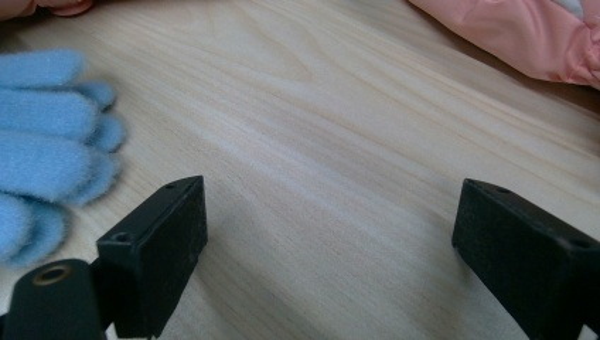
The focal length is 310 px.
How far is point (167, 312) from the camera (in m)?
0.07
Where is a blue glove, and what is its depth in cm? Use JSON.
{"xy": [53, 133], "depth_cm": 10.5}
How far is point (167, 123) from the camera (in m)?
0.12
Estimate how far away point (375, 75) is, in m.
0.14
